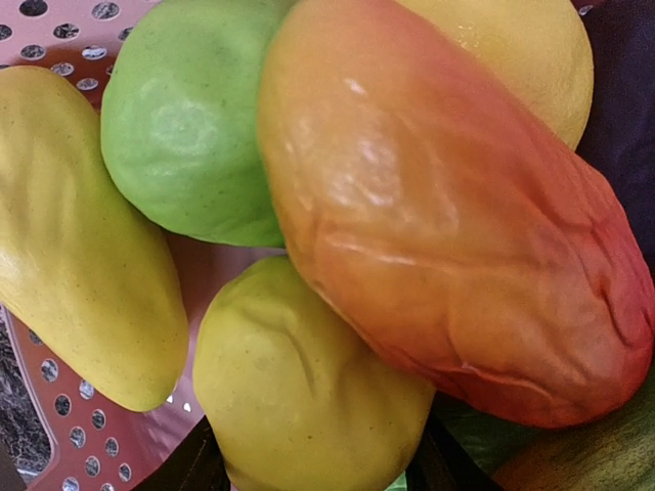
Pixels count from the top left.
How much distance separates the camera from the spot at [53, 94]? Report lengths in mm. 70 millimetres.
Which is the far one, the spot at [124, 158] or the spot at [93, 406]? The spot at [93, 406].
Calculate the distance from the spot at [93, 406] to the spot at [234, 298]. Report lengths in mm. 100 millimetres.
How far into the scene is the spot at [45, 96], counting from the camera? Report lengths in mm. 68 millimetres.
i need the depth for the spot at [38, 203]
Report lengths in mm. 64 millimetres.
distance from camera to the spot at [234, 298]? Report lengths in mm. 79 millimetres.
If I'm looking through this camera, how far away is the spot at [39, 89]? Report lengths in mm. 67 millimetres.
How far apart, point to point, are the spot at [124, 158] and the spot at [45, 96]? Report lengths in mm. 37 millimetres.
